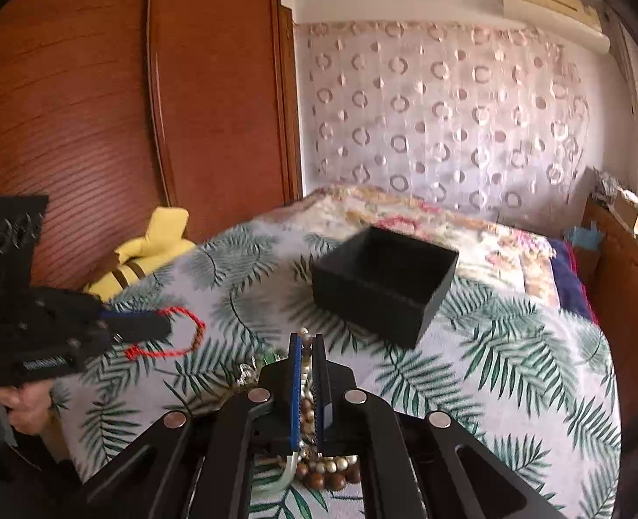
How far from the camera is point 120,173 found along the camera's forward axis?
68.3 cm

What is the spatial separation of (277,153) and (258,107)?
0.280 meters

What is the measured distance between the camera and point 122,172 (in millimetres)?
688

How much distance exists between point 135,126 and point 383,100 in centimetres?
175.0

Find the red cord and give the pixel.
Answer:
(176, 333)

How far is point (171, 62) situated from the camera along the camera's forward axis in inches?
26.03

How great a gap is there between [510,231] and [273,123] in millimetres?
1323

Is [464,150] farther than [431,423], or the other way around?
[464,150]

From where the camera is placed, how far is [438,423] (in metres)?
0.061

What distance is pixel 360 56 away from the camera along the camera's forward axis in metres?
1.673

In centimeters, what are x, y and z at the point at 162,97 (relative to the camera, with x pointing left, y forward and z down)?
(52.7, 69.3, -57.4)

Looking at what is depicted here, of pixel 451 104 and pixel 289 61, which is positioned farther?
pixel 289 61

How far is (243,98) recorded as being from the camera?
102.1cm

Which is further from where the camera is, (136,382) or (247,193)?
(247,193)

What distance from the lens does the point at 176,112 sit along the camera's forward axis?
771 millimetres

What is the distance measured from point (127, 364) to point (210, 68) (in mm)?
1081

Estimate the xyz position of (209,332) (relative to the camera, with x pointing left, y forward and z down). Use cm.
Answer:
(11.9, 27.2, 8.0)

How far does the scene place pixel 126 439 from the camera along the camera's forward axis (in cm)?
14.9
